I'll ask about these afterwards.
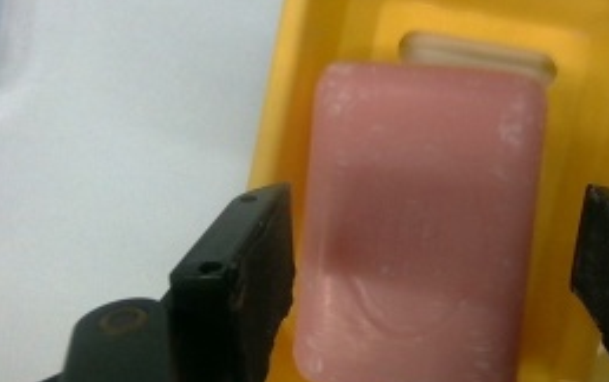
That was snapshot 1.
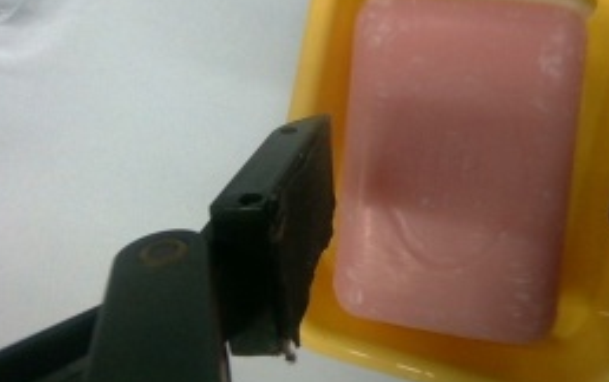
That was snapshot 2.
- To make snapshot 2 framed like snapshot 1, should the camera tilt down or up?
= up
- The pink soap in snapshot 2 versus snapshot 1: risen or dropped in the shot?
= risen
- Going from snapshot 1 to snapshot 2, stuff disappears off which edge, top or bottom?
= top
